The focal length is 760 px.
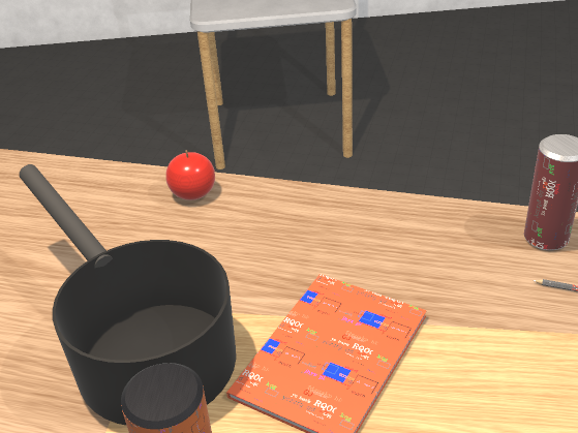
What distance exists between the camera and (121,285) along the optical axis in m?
0.83

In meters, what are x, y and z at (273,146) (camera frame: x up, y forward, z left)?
(0.215, 2.338, 0.047)

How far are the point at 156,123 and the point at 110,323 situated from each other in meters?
1.71

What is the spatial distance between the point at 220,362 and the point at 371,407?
15.2 centimetres

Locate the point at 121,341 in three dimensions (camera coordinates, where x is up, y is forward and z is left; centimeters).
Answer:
(-13.4, 81.9, 17.9)

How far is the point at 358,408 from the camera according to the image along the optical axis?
2.378 feet

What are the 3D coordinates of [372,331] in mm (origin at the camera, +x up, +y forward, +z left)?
(-121, 802, -88)

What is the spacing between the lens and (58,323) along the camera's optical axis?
0.73 meters

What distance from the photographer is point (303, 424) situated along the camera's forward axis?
71.4 centimetres

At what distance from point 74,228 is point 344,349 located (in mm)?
313

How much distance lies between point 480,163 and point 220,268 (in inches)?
62.21

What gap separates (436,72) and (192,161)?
183.3 centimetres

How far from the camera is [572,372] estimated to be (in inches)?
29.76

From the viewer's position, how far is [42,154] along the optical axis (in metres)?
1.13

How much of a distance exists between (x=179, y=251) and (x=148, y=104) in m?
1.86

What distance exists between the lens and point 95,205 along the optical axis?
1025 mm

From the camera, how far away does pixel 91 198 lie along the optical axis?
1.04 m

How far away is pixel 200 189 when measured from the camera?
3.254 ft
